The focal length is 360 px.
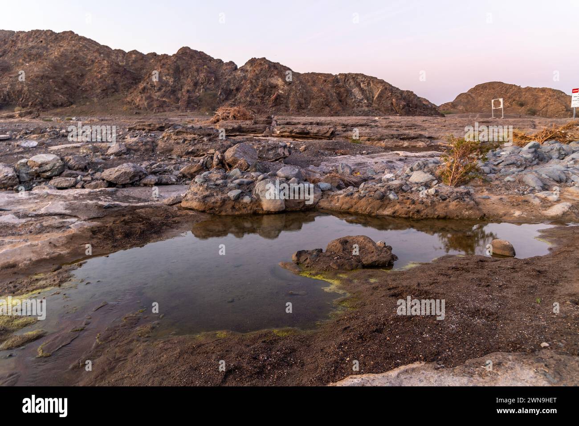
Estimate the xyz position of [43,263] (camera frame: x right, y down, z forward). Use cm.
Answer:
(-391, 80, 568)

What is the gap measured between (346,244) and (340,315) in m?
1.96

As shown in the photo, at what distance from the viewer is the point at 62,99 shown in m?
40.6

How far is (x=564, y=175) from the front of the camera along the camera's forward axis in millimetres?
9656

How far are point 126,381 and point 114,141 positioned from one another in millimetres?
14427

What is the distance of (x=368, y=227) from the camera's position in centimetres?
800

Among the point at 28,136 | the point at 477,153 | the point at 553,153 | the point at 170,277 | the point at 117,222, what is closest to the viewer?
the point at 170,277

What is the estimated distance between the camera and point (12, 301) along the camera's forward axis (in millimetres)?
4559

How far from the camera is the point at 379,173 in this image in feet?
39.8

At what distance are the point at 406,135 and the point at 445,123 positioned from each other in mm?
6438

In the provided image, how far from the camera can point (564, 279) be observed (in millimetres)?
4340

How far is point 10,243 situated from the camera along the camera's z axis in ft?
20.0

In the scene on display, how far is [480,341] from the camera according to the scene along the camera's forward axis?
10.3 ft

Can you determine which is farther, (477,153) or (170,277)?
(477,153)

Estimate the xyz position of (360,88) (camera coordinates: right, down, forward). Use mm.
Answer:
(8344, -14531, 41719)

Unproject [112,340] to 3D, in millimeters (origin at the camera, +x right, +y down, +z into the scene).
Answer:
(-1848, 1327, 3730)

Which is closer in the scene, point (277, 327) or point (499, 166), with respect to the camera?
point (277, 327)

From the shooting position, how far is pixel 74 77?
44094 mm

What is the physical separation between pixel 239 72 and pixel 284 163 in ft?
127

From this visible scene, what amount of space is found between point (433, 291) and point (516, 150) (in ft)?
38.2

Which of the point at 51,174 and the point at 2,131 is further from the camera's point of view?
the point at 2,131

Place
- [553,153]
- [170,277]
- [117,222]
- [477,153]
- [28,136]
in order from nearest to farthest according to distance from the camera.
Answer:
[170,277]
[117,222]
[477,153]
[553,153]
[28,136]

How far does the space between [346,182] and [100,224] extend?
6.81m
